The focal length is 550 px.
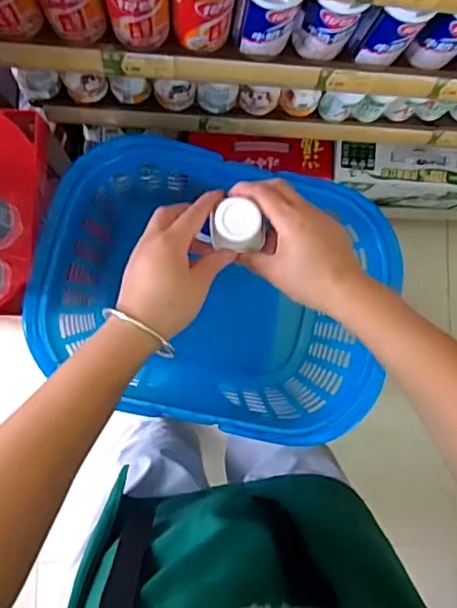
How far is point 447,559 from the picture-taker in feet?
3.367

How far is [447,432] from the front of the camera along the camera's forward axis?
39.0 cm

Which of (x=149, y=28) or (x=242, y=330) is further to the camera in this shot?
(x=242, y=330)

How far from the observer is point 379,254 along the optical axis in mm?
658

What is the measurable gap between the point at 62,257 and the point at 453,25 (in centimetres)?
49.3

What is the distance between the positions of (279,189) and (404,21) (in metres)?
0.218

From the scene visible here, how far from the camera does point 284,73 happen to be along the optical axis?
0.624 metres

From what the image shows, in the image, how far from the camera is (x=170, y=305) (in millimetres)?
433

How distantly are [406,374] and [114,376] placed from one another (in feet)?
0.702

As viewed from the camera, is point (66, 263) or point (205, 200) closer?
point (205, 200)

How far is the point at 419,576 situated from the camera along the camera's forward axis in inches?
41.29

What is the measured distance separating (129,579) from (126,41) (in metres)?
0.534

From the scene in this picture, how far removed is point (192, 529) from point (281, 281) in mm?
284

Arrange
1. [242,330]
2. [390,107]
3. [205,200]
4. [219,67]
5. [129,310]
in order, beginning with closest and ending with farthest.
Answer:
[129,310] → [205,200] → [219,67] → [390,107] → [242,330]

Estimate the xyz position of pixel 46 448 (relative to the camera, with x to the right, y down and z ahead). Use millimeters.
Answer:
(-115, 91, 369)

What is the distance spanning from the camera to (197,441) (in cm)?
123.0

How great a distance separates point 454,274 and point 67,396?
130.8 cm

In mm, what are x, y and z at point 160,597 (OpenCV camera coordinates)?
(-55, 240, 482)

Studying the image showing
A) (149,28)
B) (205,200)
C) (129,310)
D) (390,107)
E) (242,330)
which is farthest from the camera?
(242,330)

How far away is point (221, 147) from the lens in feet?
3.353

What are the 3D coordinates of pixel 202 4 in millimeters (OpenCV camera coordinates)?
(-25, -286, 501)

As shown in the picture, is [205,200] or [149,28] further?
[149,28]

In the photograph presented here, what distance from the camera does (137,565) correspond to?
1.751ft
